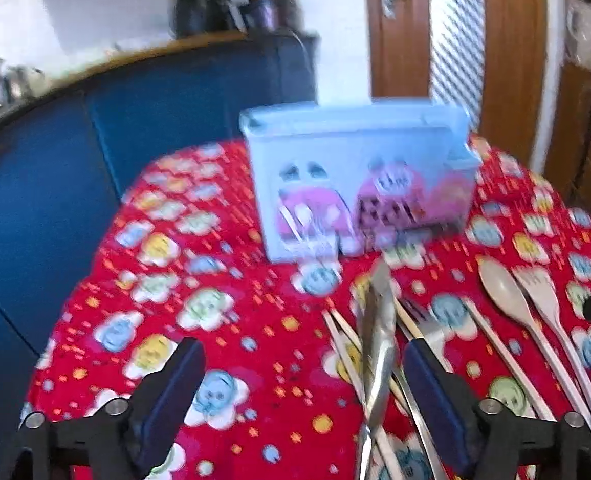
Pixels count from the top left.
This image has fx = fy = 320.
I want to know how far the spot at (240, 182) is from the camera. Use m.
Answer: approximately 0.387 m
What's the z-distance of the light blue utensil box at (360, 183) from the camera? Use m.
Answer: approximately 0.219 m
What depth would a depth sensor at the camera report for the spot at (310, 315)? Use m.
Answer: approximately 0.207 m
